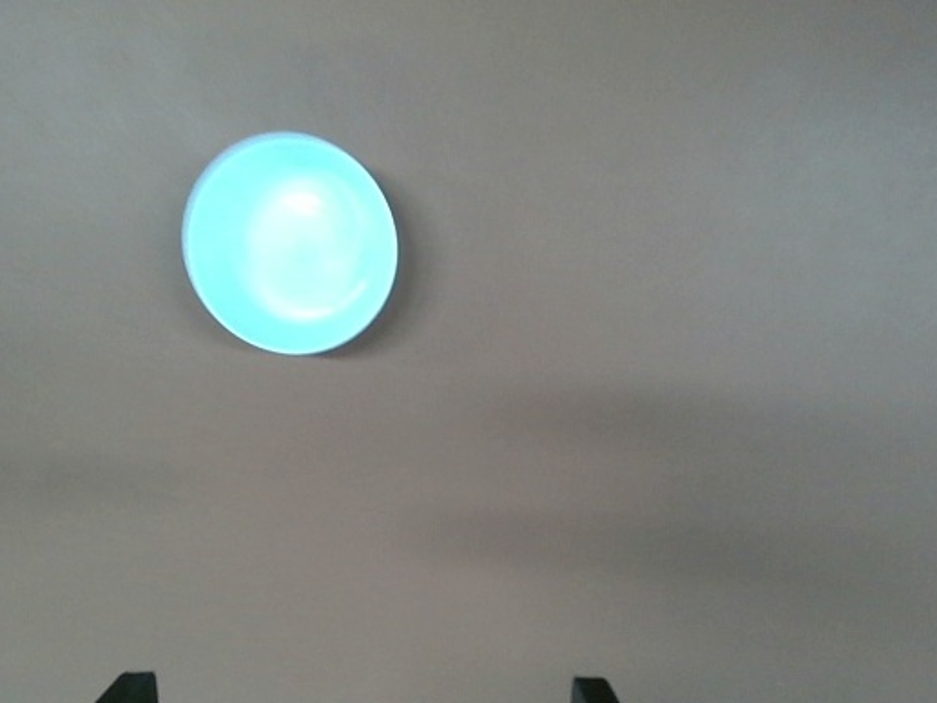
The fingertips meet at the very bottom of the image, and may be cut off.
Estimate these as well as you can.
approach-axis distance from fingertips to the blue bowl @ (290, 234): 0.279 m
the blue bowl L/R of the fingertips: Left
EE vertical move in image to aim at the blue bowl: Up
